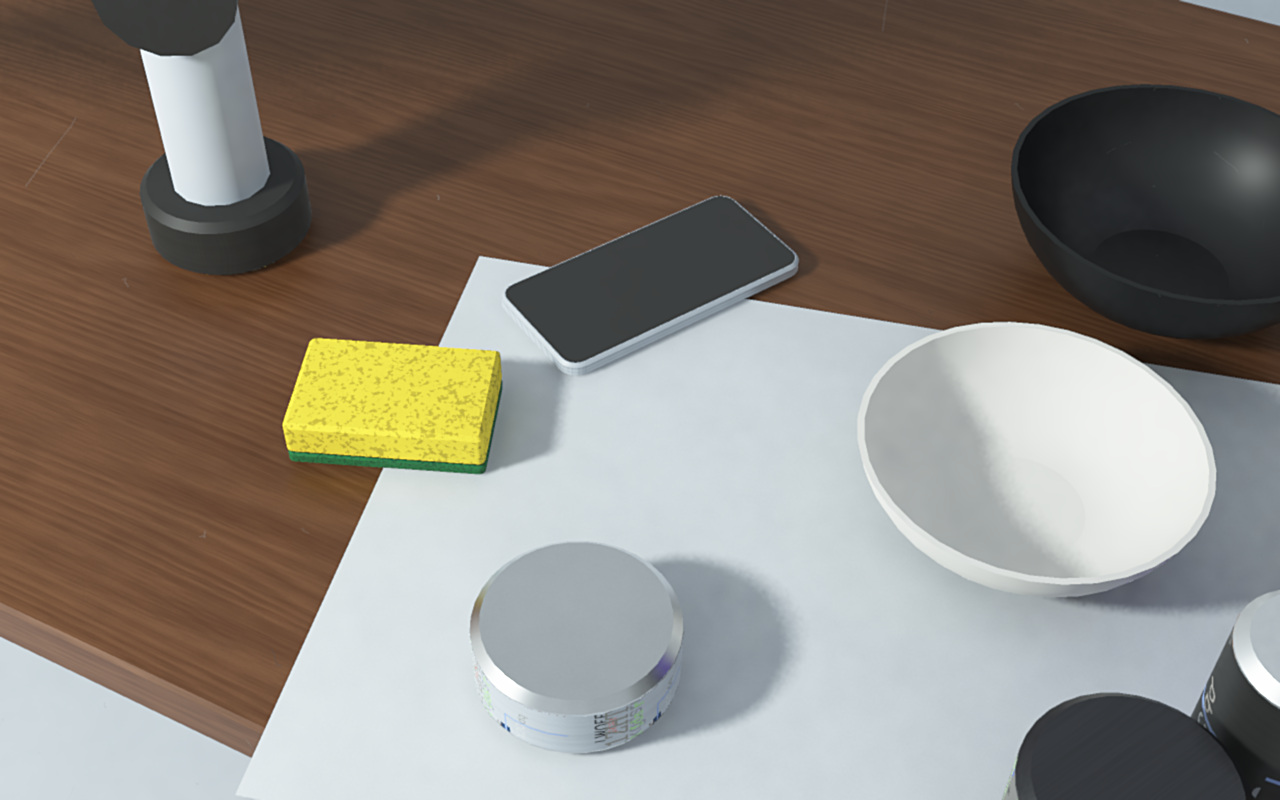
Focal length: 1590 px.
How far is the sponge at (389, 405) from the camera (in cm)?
72.2
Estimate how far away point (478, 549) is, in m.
0.697
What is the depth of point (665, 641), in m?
0.622
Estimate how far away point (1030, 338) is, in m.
0.736
